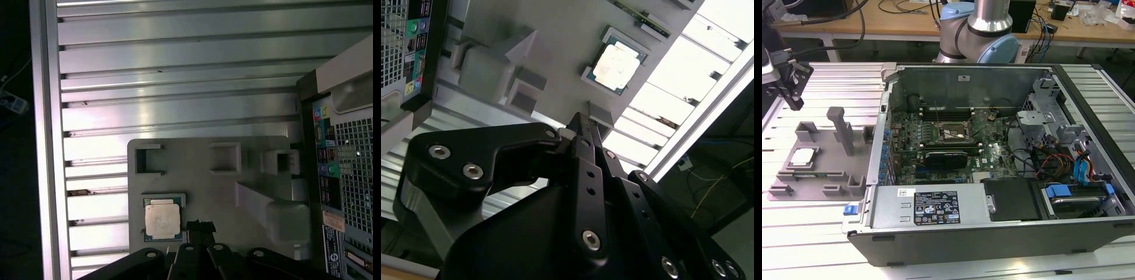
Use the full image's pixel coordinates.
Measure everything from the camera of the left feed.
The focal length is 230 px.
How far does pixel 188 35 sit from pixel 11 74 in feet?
3.962

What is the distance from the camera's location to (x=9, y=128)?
1115 mm

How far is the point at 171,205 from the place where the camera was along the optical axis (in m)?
0.288

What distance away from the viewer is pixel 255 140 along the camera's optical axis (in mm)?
309

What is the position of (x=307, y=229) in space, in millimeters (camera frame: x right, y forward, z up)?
(88, 166, -63)

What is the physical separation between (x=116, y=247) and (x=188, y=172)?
13.9 cm

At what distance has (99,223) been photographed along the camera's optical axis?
1.007ft

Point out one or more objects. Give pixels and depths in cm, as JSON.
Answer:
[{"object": "cpu", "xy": [162, 220], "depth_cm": 28.7}, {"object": "grey fixture", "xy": [192, 175], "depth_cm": 30.5}]

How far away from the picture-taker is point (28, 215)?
1.107 m

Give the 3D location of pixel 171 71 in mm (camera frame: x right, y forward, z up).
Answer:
(-20, 317, 98)

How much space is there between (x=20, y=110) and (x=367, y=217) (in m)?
1.339

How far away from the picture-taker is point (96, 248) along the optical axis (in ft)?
0.999

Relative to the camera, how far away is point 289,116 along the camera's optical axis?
0.318 m

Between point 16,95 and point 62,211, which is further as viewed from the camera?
point 16,95

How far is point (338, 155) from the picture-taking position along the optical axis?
25.8 centimetres

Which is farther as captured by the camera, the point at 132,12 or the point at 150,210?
the point at 132,12

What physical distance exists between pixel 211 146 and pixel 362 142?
154mm
